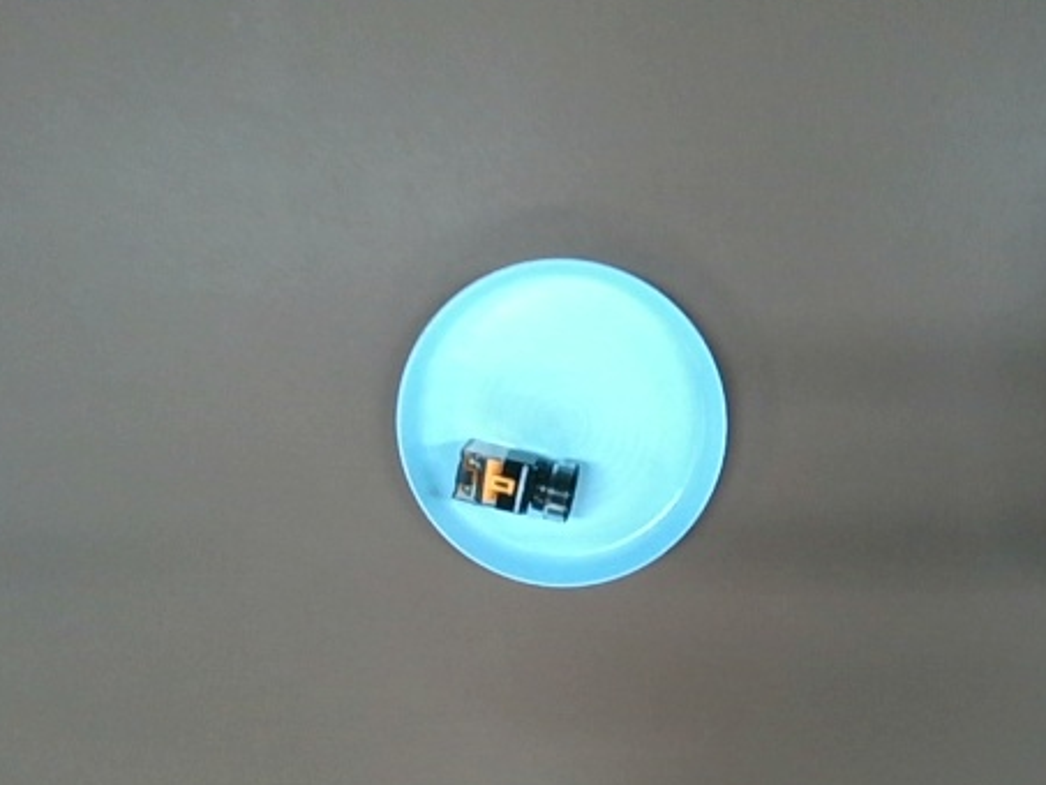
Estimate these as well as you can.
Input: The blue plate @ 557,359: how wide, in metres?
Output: roughly 0.184 m
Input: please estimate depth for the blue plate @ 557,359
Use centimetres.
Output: roughly 50.7 cm
